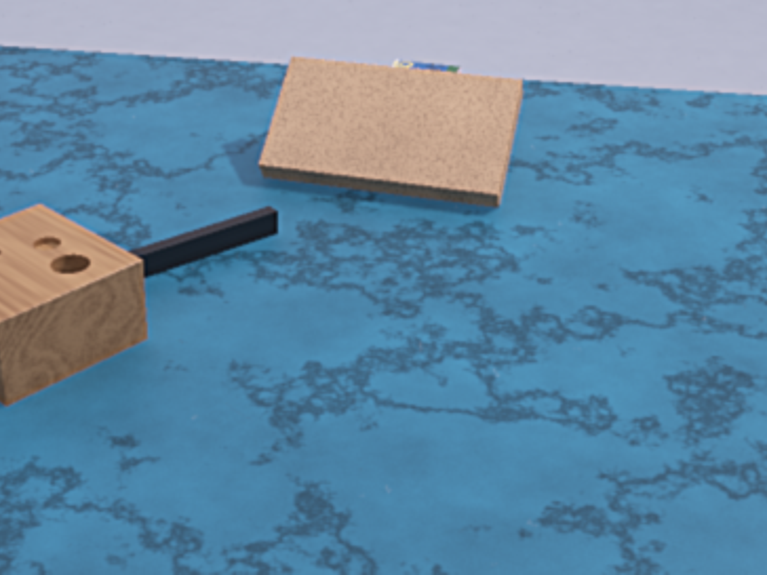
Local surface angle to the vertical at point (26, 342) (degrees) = 0
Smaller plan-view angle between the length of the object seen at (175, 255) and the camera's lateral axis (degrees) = 38
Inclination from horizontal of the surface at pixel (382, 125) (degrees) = 35
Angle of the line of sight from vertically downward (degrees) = 60
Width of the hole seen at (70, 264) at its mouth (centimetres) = 2.0
